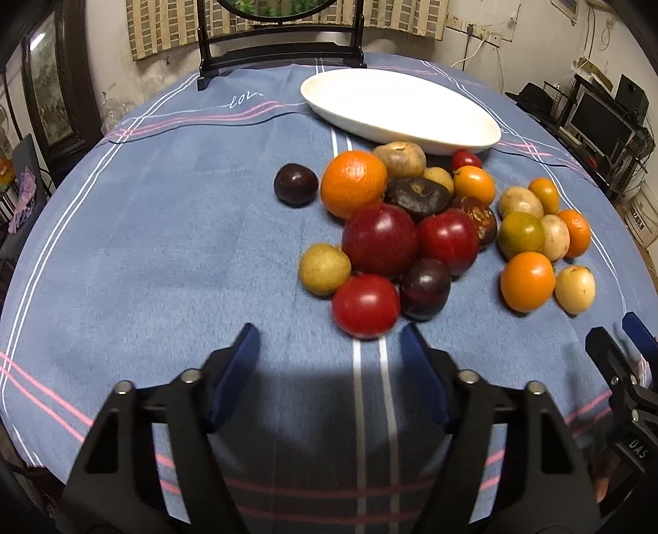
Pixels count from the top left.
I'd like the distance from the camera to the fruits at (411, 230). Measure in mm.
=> Roughly 125 mm.
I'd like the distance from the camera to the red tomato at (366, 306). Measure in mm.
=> Roughly 108 mm.
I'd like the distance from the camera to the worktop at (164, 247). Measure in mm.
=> Roughly 149 mm.
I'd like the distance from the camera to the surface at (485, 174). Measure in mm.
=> Roughly 165 mm.
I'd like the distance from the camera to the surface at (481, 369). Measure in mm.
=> Roughly 109 mm.
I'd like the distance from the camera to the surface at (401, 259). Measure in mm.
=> Roughly 123 mm.
